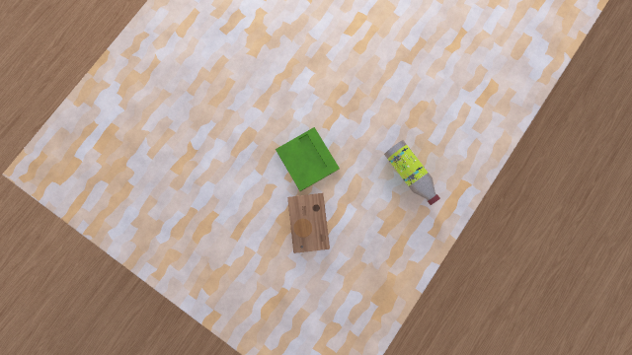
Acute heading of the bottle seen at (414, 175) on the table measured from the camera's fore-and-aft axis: 35°
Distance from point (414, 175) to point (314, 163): 25.0 cm
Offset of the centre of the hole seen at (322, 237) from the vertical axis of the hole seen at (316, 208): 7.5 cm
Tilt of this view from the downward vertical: 10°
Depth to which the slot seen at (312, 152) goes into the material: 0.8 cm
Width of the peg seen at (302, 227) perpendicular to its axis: 4.5 cm
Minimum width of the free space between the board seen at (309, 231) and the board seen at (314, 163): 1.2 cm
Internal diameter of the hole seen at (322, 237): 1.8 cm
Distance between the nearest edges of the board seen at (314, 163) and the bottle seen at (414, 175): 11.7 cm
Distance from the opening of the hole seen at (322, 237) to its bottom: 0.7 cm
